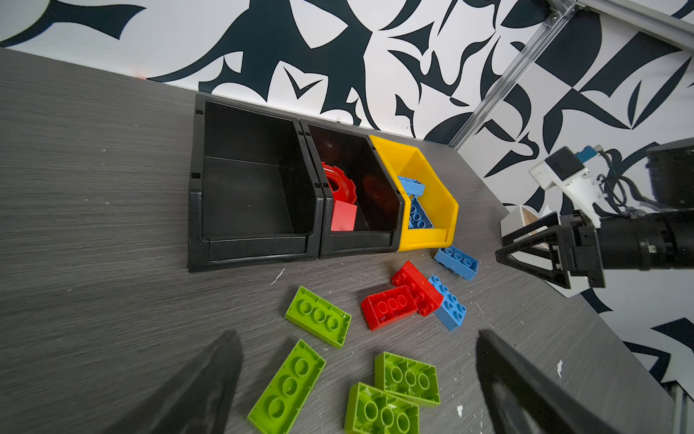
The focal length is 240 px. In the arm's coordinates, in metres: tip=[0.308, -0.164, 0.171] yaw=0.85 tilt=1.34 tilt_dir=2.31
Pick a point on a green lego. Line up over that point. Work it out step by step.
Green lego: pixel (275, 410)
Where the gripper would land: (268, 425)
Error right in the picture ≈ 0.003 m
Error up in the picture ≈ 0.009 m
Picture right, in the arm's axes = (cos(yaw), sin(yaw)) = (cos(0.85), sin(0.85)) = (0.660, 0.751)
Picture up, in the arm's axes = (-sin(yaw), cos(yaw)) = (-0.751, 0.660)
Move = error right × picture right + error up × picture up = 0.003 × (0.660, 0.751) + 0.009 × (-0.751, 0.660) = (-0.005, 0.008) m
New position = tip + move = (0.308, -0.164) + (-0.005, 0.008) = (0.303, -0.156) m
Length of the move = √((-0.005)² + 0.008²) = 0.009 m
Lined up already (within 0.02 m)? 0.009 < 0.02, so yes
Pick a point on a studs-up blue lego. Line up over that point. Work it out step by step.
Studs-up blue lego: pixel (452, 311)
Where the gripper would land: (268, 425)
Error right in the picture ≈ 0.214 m
Error up in the picture ≈ 0.126 m
Picture right, in the arm's axes = (cos(yaw), sin(yaw)) = (cos(0.85), sin(0.85)) = (0.660, 0.751)
Picture up, in the arm's axes = (-sin(yaw), cos(yaw)) = (-0.751, 0.660)
Move = error right × picture right + error up × picture up = 0.214 × (0.660, 0.751) + 0.126 × (-0.751, 0.660) = (0.047, 0.244) m
New position = tip + move = (0.308, -0.164) + (0.047, 0.244) = (0.355, 0.080) m
Length of the move = √(0.047² + 0.244²) = 0.248 m
Lined up already (within 0.02 m)? 0.248 ≥ 0.02, so no
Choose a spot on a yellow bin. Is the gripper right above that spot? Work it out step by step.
Yellow bin: pixel (403, 158)
Where the gripper would land: (268, 425)
Error right in the picture ≈ 0.153 m
Error up in the picture ≈ 0.383 m
Picture right, in the arm's axes = (cos(yaw), sin(yaw)) = (cos(0.85), sin(0.85)) = (0.660, 0.751)
Picture up, in the arm's axes = (-sin(yaw), cos(yaw)) = (-0.751, 0.660)
Move = error right × picture right + error up × picture up = 0.153 × (0.660, 0.751) + 0.383 × (-0.751, 0.660) = (-0.187, 0.368) m
New position = tip + move = (0.308, -0.164) + (-0.187, 0.368) = (0.121, 0.204) m
Length of the move = √((-0.187)² + 0.368²) = 0.413 m
Lined up (within 0.02 m)? 0.413 ≥ 0.02, so no
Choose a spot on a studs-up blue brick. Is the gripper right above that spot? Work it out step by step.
Studs-up blue brick: pixel (452, 256)
Where the gripper would land: (268, 425)
Error right in the picture ≈ 0.241 m
Error up in the picture ≈ 0.215 m
Picture right, in the arm's axes = (cos(yaw), sin(yaw)) = (cos(0.85), sin(0.85)) = (0.660, 0.751)
Picture up, in the arm's axes = (-sin(yaw), cos(yaw)) = (-0.751, 0.660)
Move = error right × picture right + error up × picture up = 0.241 × (0.660, 0.751) + 0.215 × (-0.751, 0.660) = (-0.002, 0.323) m
New position = tip + move = (0.308, -0.164) + (-0.002, 0.323) = (0.306, 0.159) m
Length of the move = √((-0.002)² + 0.323²) = 0.323 m
Lined up (within 0.02 m)? 0.323 ≥ 0.02, so no
